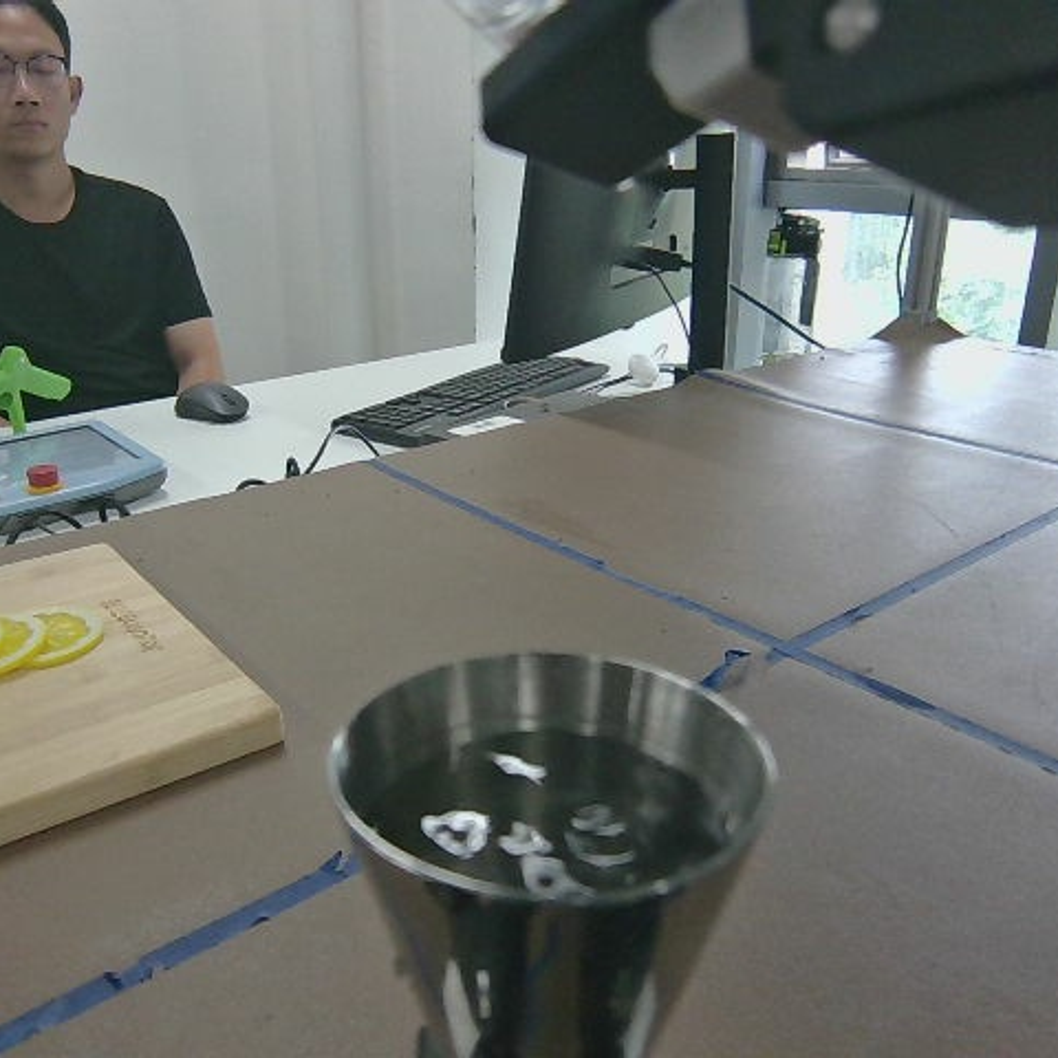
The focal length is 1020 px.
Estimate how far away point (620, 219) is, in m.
1.05
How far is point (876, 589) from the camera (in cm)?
58.1
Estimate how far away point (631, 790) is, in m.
0.13
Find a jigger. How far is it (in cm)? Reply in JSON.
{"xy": [552, 814], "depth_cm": 12.7}
